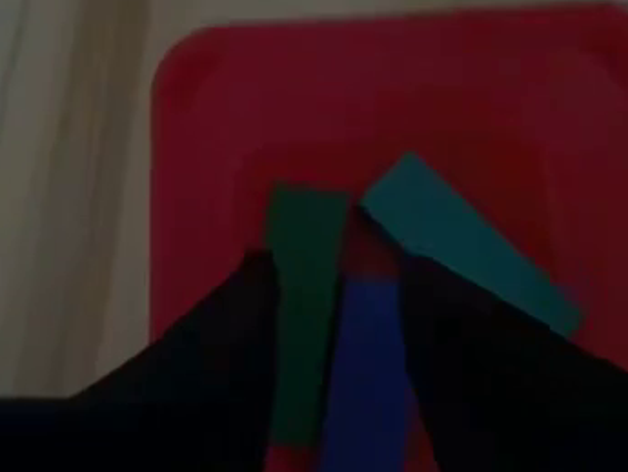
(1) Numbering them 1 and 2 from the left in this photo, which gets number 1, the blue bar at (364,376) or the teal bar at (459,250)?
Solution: the blue bar
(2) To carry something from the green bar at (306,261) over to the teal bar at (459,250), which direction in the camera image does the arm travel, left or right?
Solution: right
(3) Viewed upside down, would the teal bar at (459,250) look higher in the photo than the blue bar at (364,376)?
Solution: no
